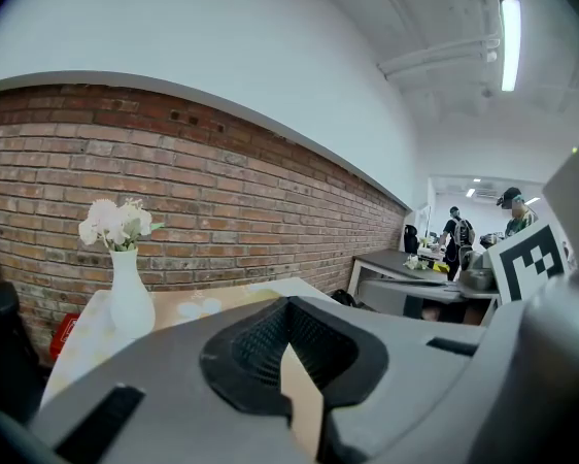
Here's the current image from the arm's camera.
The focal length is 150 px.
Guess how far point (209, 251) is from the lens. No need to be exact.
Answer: 637 mm
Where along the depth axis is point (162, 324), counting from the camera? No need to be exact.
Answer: 300 mm
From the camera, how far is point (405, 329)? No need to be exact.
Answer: 60 mm
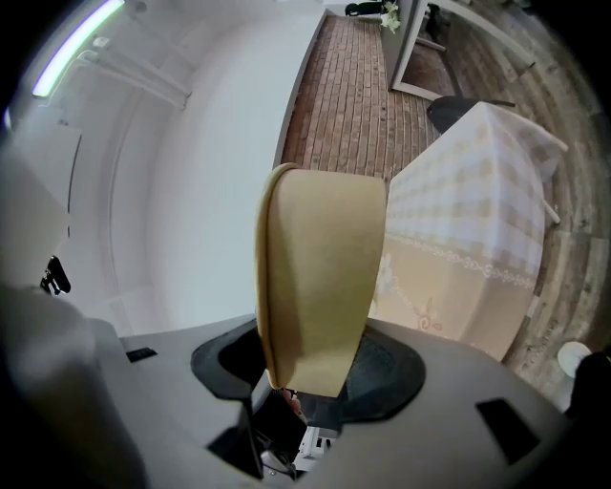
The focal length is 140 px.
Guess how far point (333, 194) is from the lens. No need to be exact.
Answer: 65 mm
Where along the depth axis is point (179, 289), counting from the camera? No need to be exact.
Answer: 1195 mm
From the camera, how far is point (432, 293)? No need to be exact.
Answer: 251 mm
